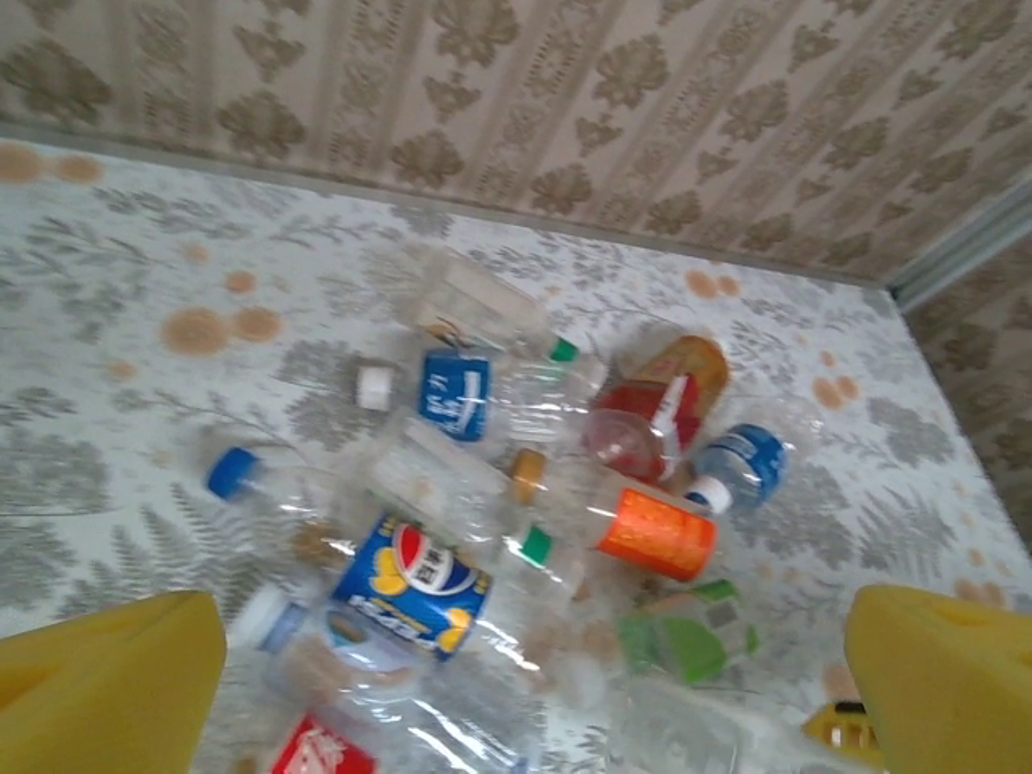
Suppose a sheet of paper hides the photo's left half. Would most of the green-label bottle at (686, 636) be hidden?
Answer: no
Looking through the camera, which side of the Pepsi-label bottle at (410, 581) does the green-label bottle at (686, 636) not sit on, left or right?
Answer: left
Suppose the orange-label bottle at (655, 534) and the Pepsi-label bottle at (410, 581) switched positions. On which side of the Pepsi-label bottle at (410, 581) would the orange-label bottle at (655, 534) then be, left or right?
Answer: left
